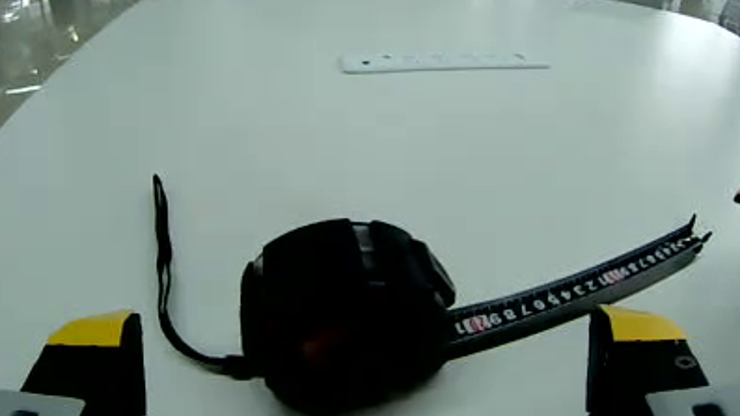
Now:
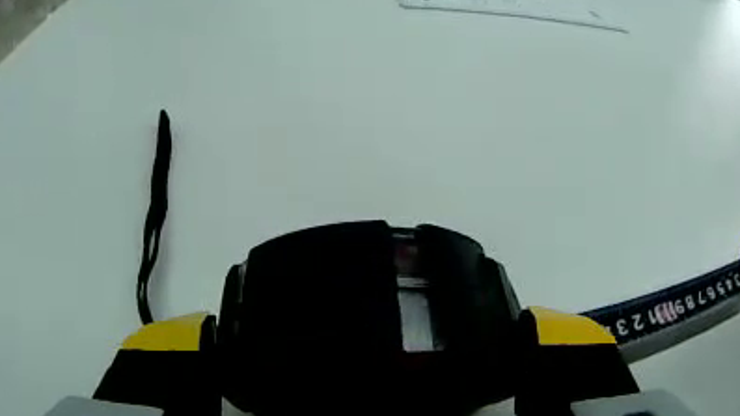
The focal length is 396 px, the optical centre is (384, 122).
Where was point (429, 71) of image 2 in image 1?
[374, 124]
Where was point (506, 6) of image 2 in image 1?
[439, 60]
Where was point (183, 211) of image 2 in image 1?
[185, 249]
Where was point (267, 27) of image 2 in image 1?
[234, 98]
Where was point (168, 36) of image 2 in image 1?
[149, 110]
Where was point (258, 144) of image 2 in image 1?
[240, 194]
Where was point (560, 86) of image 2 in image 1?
[487, 123]
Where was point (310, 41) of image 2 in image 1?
[272, 108]
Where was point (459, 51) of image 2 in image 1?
[398, 104]
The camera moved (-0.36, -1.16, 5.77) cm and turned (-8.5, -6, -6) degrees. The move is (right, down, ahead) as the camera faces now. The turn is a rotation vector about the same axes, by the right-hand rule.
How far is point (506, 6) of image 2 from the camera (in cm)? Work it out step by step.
Same point in image 1: (439, 60)
Lens distortion: too large to triangulate
Depth ≈ 42.4 cm
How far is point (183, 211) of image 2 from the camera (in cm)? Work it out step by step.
Same point in image 1: (185, 249)
Lens distortion: too large to triangulate
Depth ≈ 18.0 cm
